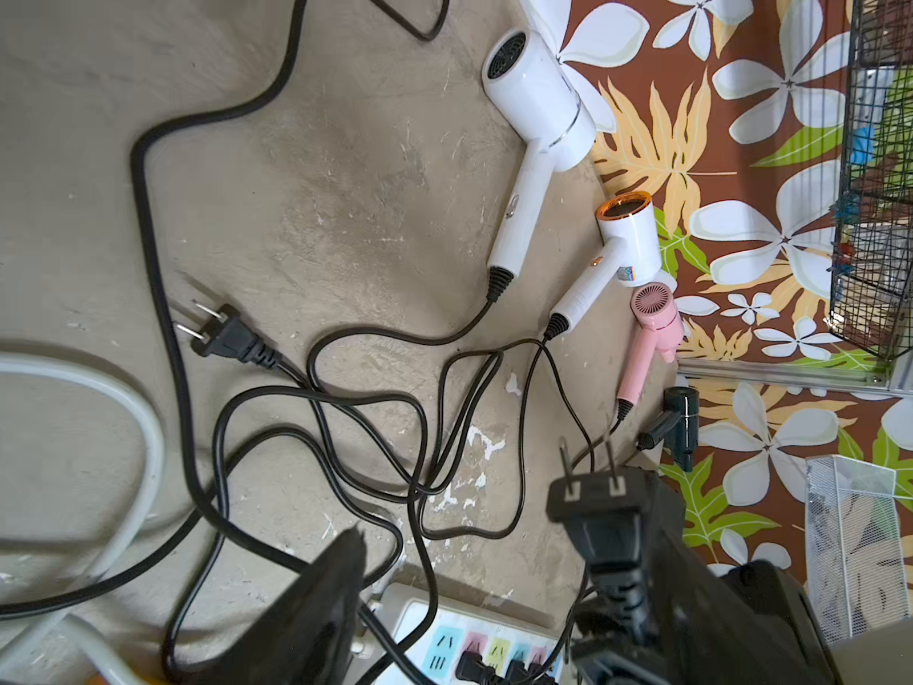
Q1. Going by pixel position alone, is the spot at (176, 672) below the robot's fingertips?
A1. Yes

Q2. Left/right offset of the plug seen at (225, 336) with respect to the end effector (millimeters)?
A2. Left 153mm

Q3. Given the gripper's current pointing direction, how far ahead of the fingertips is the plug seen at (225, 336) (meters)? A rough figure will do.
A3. Around 0.12m

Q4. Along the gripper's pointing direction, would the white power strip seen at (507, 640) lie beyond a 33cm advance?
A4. No

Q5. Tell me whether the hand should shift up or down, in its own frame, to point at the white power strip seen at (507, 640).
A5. Down

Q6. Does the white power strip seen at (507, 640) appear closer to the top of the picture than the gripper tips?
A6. No

